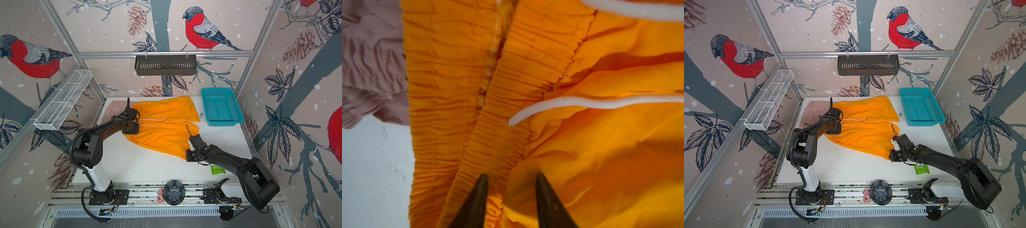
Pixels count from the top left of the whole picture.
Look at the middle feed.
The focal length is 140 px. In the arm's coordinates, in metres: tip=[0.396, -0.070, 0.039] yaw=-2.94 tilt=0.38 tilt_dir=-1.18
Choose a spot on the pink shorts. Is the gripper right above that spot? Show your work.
Pink shorts: pixel (356, 54)
Where the gripper would land: (510, 181)
Gap right in the image: about -0.091 m
Gap up in the image: about 0.077 m
Image right, in the arm's axes = (cos(yaw), sin(yaw)) = (cos(-2.94), sin(-2.94)) = (-0.980, -0.200)
Image up, in the arm's axes = (-sin(yaw), cos(yaw)) = (0.200, -0.980)
Move = gap right * image right + gap up * image up = -0.091 * (-0.980, -0.200) + 0.077 * (0.200, -0.980) = (0.105, -0.057) m
Goal = tip + move = (0.396, -0.070) + (0.105, -0.057) = (0.501, -0.127) m
Length of the move = sqrt(0.105^2 + (-0.057)^2) = 0.119 m
Lined up (within 0.02 m)? 0.119 >= 0.02, so no
